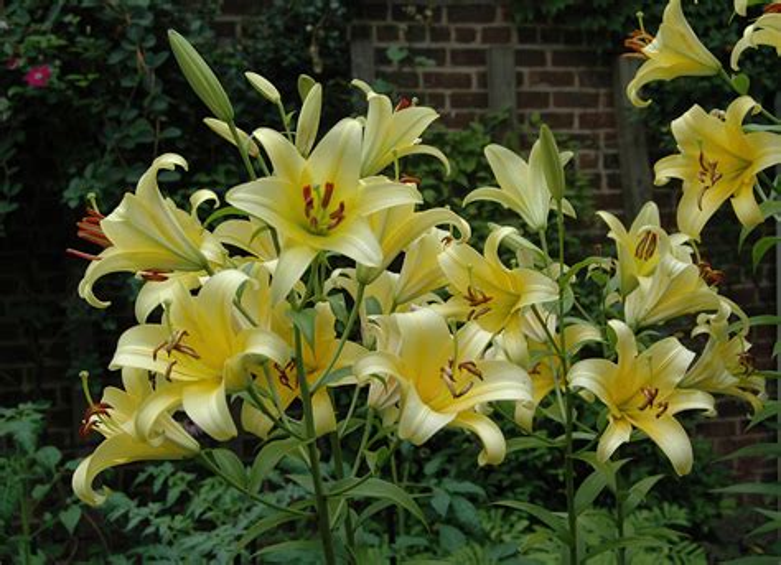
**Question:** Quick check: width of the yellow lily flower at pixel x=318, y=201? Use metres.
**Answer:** In reality, the yellow lily flower at pixel x=318, y=201 is 0.20 m wide.

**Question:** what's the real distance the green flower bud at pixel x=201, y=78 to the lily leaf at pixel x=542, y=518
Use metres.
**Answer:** The green flower bud at pixel x=201, y=78 and the lily leaf at pixel x=542, y=518 sit about 0.81 m from each other.

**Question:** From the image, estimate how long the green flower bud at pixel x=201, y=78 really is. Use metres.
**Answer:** Tip to tip, the green flower bud at pixel x=201, y=78 measures about 0.14 m.

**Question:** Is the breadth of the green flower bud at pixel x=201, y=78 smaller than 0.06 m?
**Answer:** yes

